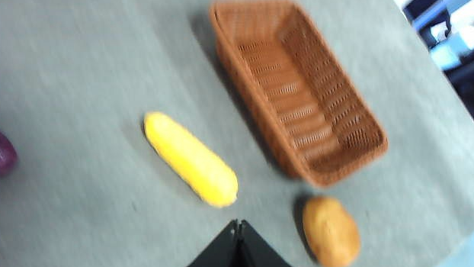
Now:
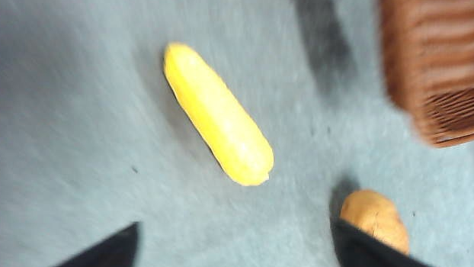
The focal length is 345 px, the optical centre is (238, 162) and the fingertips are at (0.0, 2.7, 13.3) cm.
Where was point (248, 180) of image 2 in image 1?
[221, 201]
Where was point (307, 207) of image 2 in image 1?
[275, 219]
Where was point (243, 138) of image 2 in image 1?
[211, 169]
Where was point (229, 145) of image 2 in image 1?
[201, 176]
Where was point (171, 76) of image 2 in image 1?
[151, 136]
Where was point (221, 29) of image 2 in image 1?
[182, 99]
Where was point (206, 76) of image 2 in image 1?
[176, 131]
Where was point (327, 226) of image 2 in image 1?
[295, 232]
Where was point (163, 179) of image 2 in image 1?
[157, 211]
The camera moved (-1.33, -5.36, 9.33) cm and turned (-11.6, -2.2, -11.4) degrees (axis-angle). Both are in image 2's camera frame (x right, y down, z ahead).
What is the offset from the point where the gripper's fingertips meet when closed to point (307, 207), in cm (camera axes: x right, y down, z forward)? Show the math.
Same point in image 1: (275, 219)
Lens distortion: small
Corrected for the turn = (275, 219) rotated by (11.6, 2.2, 11.4) degrees = (283, 157)
Parallax in y = 157 - 207 = -50 px
Pixels from centre = 157 - 162 = -5 px
Depth = (focal length * move down - pixels from centre * move ahead) / parallax = (345 * (-5.36) - (-5) * 9.33) / (-50) = (-1849.2 - (-46.65)) / (-50) = -1802.55 / (-50) = 36.1 cm
Right of the camera = (x - centre x) * depth / focal length = (307 - 238) * 36.1 / 345 = 7.2 cm
Down from the camera = (y - centre y) * depth / focal length = (207 - 162) * 36.1 / 345 = 4.7 cm
Offset = (right, down, depth) - fingertips = (7.2, 4.7, 36.1) - (0.0, 2.7, 13.3) = (7.2, 2.0, 22.8) cm
Is that point where the fingertips would close? no
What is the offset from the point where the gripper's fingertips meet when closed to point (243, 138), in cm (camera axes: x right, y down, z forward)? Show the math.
Same point in image 1: (211, 169)
Lens distortion: small
Corrected for the turn = (211, 169) rotated by (11.6, 2.2, 11.4) degrees = (230, 95)
Parallax in y = 95 - 138 = -43 px
Pixels from centre = 95 - 162 = -67 px
Depth = (focal length * move down - pixels from centre * move ahead) / parallax = (345 * (-5.36) - (-67) * 9.33) / (-43) = (-1849.2 - (-625.11)) / (-43) = -1224.09 / (-43) = 28.5 cm
Right of the camera = (x - centre x) * depth / focal length = (243 - 238) * 28.5 / 345 = 0.4 cm
Down from the camera = (y - centre y) * depth / focal length = (138 - 162) * 28.5 / 345 = -2.0 cm
Offset = (right, down, depth) - fingertips = (0.4, -2.0, 28.5) - (0.0, 2.7, 13.3) = (0.4, -4.7, 15.2) cm
Is that point where the fingertips would close? no
